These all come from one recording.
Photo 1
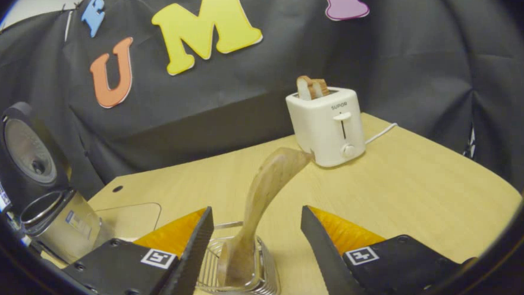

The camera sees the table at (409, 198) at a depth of 231 mm.
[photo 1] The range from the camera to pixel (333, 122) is 356 mm.
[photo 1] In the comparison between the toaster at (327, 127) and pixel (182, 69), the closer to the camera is the toaster at (327, 127).
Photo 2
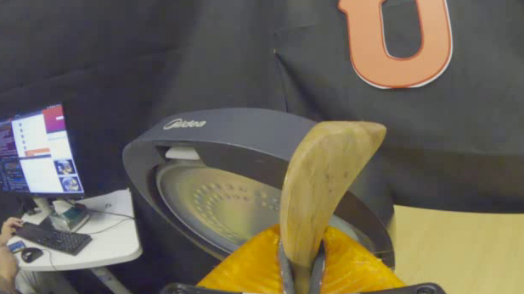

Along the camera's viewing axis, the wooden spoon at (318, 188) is 101 mm out.
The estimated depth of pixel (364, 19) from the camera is 599 mm.
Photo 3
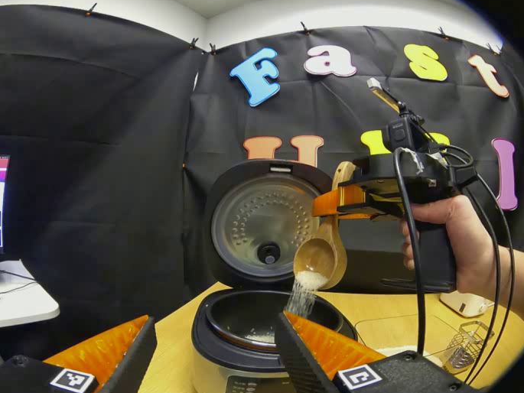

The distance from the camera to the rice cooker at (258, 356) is 208 mm.
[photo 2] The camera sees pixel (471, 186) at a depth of 486 mm.
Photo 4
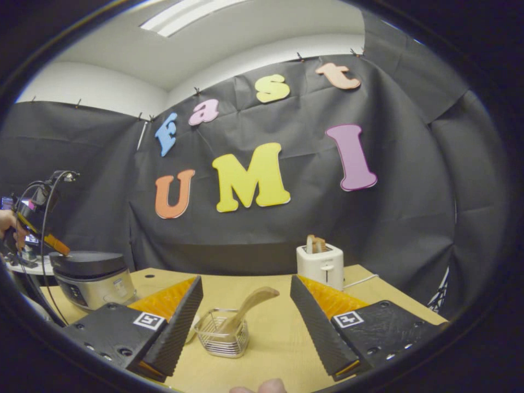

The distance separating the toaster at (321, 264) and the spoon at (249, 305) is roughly 290 mm.
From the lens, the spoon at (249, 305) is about 202 mm away.
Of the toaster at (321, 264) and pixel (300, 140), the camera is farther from pixel (300, 140).
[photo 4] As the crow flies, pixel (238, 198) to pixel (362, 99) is 809 mm.
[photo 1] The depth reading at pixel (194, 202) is 419 mm.
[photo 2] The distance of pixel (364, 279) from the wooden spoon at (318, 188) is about 46 mm.
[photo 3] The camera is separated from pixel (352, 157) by 826 mm.
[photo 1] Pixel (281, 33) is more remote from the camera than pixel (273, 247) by 197 mm.
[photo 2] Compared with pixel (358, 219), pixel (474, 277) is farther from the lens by 184 mm.
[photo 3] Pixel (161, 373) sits 287 mm from the camera.
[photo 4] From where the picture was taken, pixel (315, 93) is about 714 mm away.
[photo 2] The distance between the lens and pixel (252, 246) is 124 mm.
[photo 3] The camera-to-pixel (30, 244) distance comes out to 548 mm.
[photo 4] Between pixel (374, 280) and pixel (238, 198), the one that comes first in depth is pixel (374, 280).
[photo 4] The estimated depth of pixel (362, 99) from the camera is 595 mm.
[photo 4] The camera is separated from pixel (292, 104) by 757 mm.
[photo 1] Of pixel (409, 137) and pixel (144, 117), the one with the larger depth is pixel (144, 117).
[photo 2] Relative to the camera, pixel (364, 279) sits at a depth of 89 mm.
